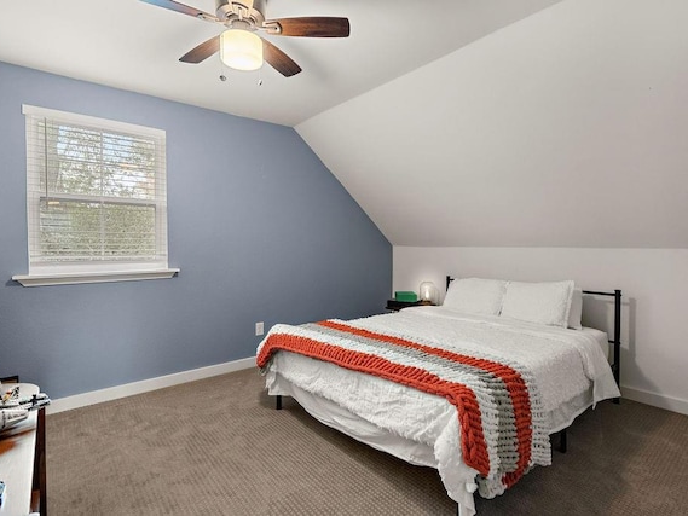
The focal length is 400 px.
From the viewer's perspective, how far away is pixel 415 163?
356 centimetres

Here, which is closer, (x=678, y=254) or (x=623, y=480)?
(x=623, y=480)

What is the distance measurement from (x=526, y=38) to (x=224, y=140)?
250cm

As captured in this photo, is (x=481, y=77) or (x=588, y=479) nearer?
(x=588, y=479)

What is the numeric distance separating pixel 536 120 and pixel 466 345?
155 cm

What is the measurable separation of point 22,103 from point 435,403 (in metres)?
3.18

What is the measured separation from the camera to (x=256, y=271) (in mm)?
3836

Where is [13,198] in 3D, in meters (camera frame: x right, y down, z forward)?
(-2.18, -0.39, 2.67)

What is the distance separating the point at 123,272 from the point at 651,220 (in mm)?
3845

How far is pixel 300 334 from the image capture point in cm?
263

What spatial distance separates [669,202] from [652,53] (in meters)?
1.09

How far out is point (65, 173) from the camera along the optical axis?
2866mm

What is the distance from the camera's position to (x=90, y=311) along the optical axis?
9.72 ft

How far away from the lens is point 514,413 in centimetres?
177

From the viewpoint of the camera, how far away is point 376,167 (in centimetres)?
389

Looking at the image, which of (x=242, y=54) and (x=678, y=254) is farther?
(x=678, y=254)

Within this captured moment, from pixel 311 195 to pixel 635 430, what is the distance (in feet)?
10.8

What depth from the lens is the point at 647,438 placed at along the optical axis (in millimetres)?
2425

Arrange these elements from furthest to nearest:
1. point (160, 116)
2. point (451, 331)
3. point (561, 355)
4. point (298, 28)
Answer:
1. point (160, 116)
2. point (451, 331)
3. point (561, 355)
4. point (298, 28)

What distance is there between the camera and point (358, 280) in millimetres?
4693

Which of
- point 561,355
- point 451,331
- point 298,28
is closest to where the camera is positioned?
point 298,28

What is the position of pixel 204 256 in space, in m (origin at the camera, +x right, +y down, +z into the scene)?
(-1.21, -0.01, 3.51)

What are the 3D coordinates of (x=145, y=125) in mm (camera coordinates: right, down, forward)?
(-1563, -1048, 3173)
